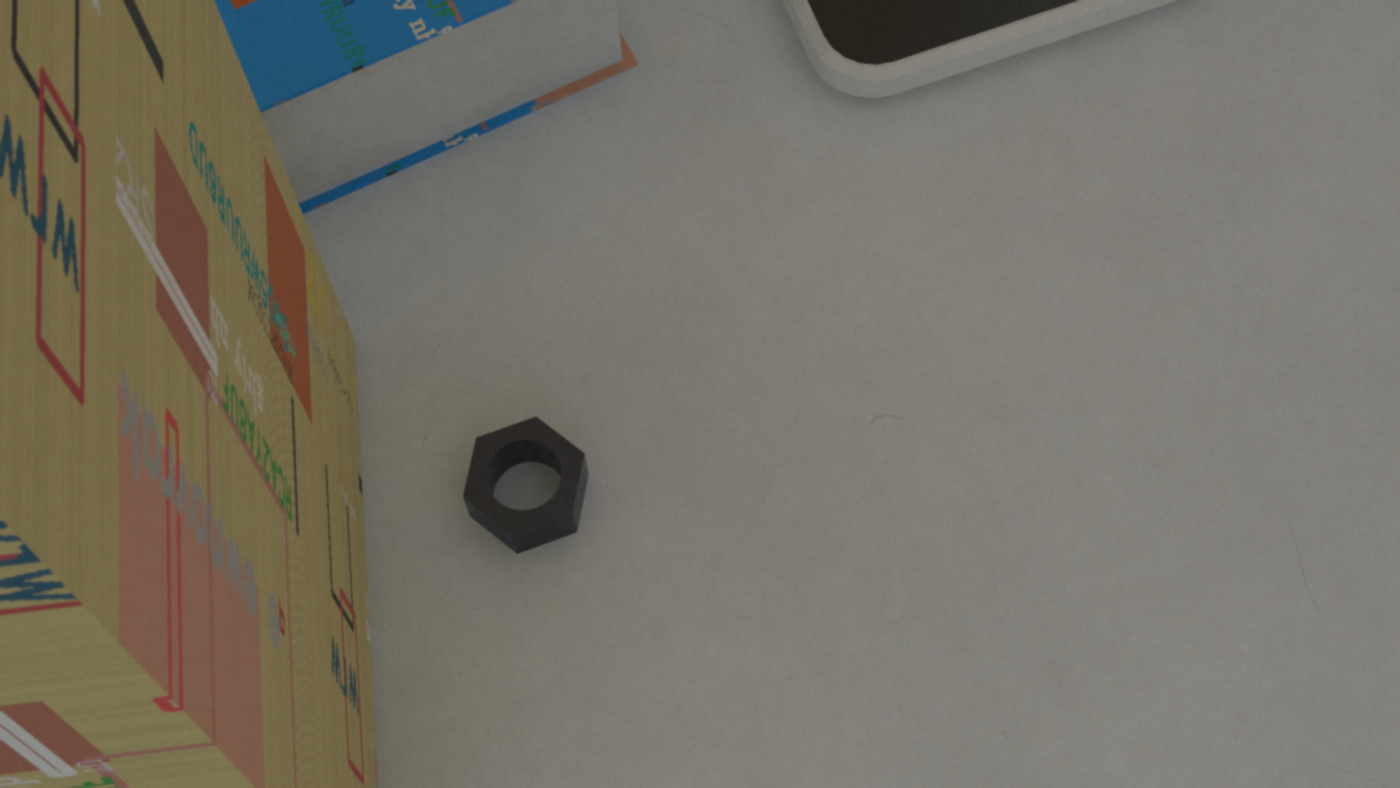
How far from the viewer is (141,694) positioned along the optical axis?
0.178 m

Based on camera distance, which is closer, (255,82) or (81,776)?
(81,776)

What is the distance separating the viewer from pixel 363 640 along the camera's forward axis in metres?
0.293

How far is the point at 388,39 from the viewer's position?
304 millimetres

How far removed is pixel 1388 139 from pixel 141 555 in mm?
224

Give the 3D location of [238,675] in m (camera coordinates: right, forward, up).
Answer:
(-0.046, 0.208, -0.028)

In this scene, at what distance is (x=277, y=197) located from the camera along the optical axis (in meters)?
0.264

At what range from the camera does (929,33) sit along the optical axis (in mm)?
329

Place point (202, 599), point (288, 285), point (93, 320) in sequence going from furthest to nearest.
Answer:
point (288, 285) → point (202, 599) → point (93, 320)

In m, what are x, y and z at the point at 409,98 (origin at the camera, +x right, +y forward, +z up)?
(-0.044, 0.318, 0.045)

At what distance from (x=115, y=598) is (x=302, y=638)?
81 millimetres

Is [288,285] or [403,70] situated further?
[403,70]

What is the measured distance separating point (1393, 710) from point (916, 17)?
0.127 metres

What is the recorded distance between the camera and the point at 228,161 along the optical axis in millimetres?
235

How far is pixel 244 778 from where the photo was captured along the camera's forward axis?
0.207m

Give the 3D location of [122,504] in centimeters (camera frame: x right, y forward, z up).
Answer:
(-4.7, 17.2, -0.9)

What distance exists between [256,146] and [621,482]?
8.2 centimetres

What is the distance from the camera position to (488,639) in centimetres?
30.0

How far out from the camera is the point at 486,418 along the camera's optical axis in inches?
12.35

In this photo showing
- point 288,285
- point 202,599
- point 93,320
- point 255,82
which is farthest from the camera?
point 255,82

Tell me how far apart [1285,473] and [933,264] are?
2.40 inches

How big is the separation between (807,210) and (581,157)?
37mm

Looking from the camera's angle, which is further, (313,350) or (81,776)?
(313,350)
